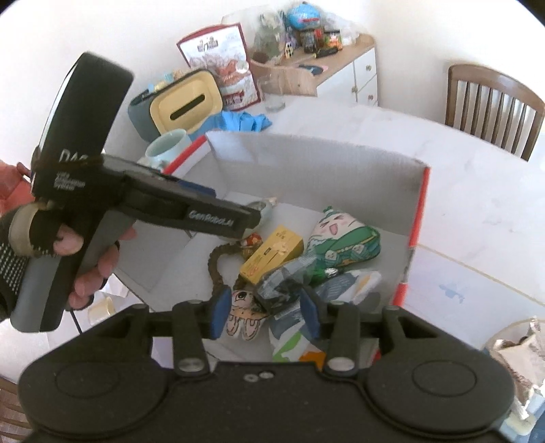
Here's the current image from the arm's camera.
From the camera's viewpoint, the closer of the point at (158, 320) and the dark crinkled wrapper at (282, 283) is the point at (158, 320).
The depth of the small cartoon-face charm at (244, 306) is twenty-four centimetres.
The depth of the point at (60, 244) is ten centimetres.
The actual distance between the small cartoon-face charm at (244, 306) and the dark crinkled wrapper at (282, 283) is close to five centimetres.
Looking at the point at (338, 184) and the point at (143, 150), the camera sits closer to the point at (338, 184).
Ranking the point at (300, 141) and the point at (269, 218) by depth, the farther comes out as the point at (269, 218).
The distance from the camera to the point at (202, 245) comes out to thirty-four centimetres.
